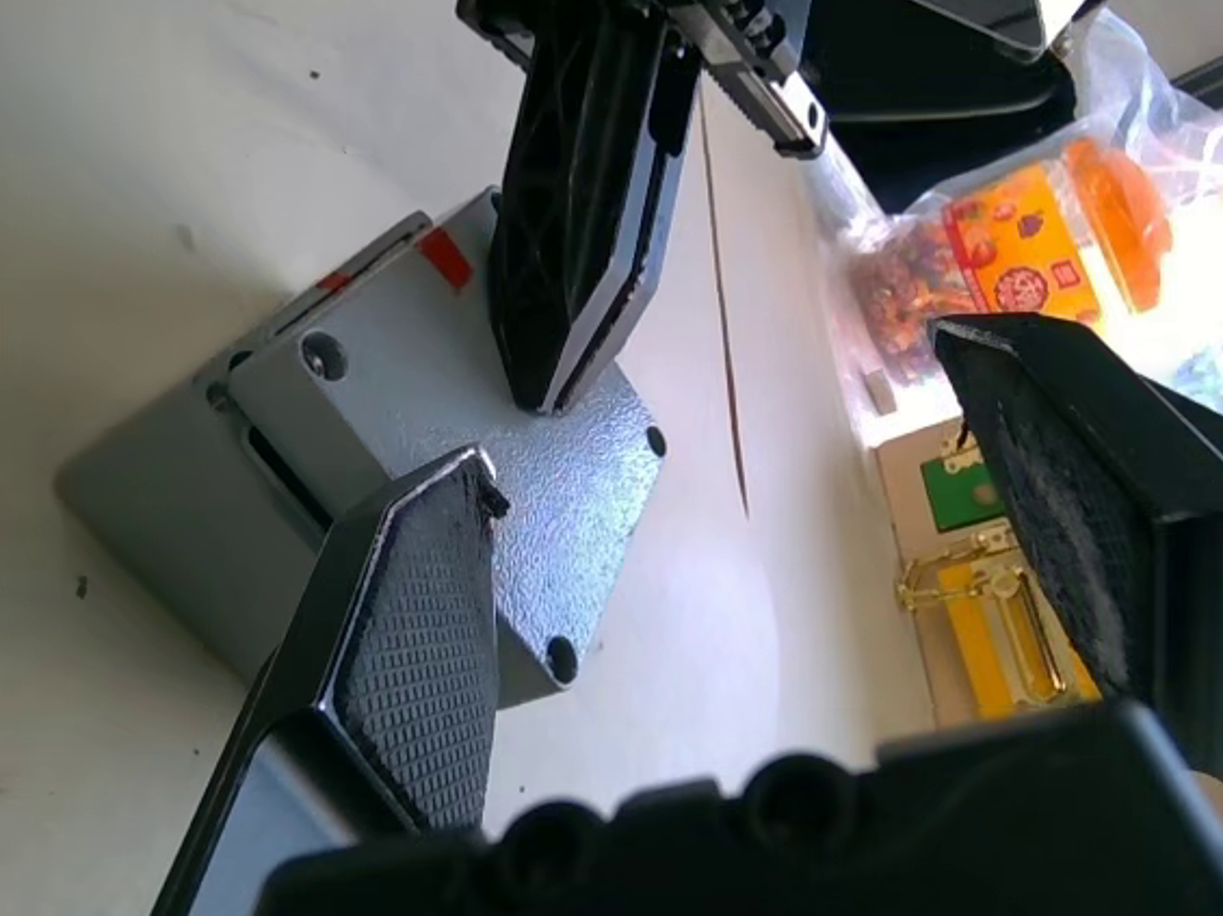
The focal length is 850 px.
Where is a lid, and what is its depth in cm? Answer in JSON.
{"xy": [1122, 202], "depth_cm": 47.1}
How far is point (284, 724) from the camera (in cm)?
6.2
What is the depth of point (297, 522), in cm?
11.0
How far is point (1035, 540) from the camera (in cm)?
8.5
